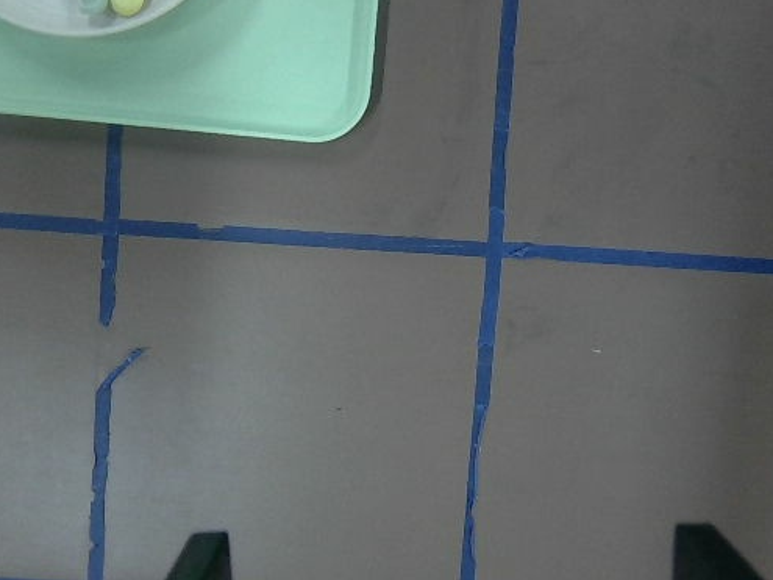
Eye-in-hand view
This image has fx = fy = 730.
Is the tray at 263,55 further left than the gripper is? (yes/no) yes
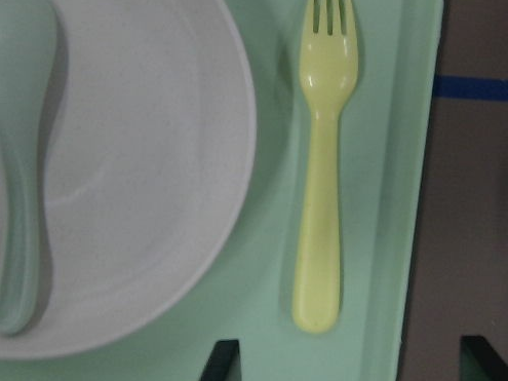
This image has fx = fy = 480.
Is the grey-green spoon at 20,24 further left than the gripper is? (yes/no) yes
